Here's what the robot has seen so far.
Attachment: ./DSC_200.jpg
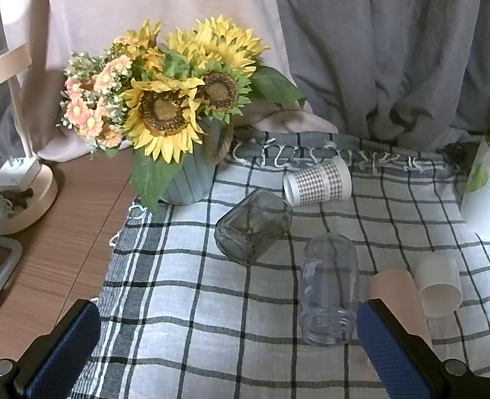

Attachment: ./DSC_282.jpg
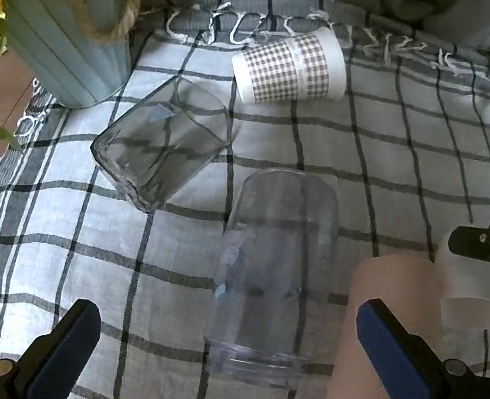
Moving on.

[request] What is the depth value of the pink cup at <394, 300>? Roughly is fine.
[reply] 16 cm
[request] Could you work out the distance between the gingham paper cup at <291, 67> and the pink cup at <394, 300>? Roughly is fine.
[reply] 20 cm
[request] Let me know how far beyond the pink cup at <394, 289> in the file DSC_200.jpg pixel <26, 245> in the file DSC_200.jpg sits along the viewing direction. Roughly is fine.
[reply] 11 cm
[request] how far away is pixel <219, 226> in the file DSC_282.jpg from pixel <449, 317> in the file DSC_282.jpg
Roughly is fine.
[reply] 20 cm
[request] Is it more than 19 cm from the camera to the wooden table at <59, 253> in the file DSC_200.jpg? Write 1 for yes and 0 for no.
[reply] 1
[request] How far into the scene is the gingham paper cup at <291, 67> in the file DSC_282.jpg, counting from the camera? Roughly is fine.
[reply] 25 cm
